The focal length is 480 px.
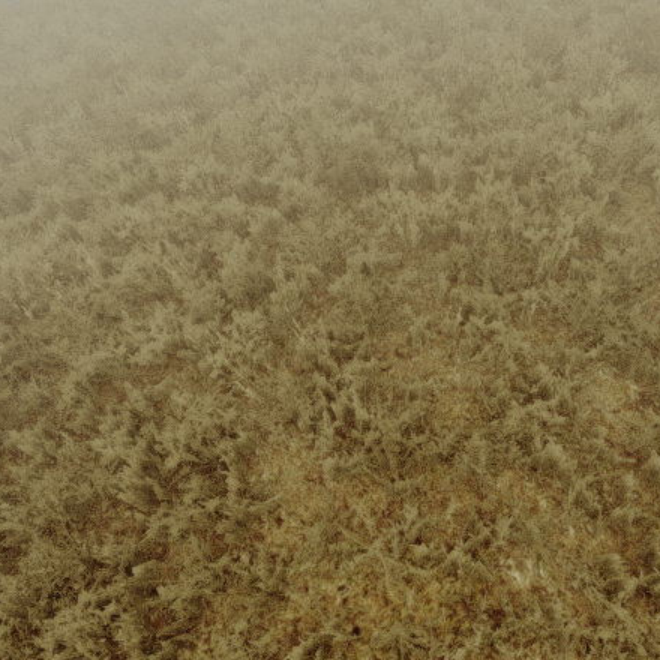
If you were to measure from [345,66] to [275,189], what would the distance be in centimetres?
307

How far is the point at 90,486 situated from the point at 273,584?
183 centimetres

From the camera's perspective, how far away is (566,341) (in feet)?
13.4

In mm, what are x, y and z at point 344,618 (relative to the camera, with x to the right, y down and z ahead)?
(119, 2013, 3448)

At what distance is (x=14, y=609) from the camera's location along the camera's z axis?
150 inches

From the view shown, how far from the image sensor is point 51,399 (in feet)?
17.0

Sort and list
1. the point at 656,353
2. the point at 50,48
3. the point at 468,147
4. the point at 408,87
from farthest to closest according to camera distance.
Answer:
the point at 50,48
the point at 408,87
the point at 468,147
the point at 656,353

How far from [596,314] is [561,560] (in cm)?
198

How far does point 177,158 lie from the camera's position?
6316mm

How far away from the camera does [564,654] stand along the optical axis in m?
2.86

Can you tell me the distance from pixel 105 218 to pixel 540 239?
5.01 m

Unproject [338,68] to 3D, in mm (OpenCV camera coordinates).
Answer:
(159, -4208, 7563)

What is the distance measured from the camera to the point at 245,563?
3.61 meters

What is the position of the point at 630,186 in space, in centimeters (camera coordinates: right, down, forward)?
(346, -165, 511)

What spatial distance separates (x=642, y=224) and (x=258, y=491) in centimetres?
466

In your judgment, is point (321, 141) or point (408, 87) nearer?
point (321, 141)

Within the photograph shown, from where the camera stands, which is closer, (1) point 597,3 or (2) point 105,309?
(2) point 105,309

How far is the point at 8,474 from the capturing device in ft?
15.7

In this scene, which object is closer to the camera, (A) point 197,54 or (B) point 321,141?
(B) point 321,141

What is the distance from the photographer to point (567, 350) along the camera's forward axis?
392 cm

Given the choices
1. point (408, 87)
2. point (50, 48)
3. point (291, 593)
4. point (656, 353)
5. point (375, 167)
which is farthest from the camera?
point (50, 48)

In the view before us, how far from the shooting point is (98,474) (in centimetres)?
420

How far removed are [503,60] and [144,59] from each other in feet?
18.8
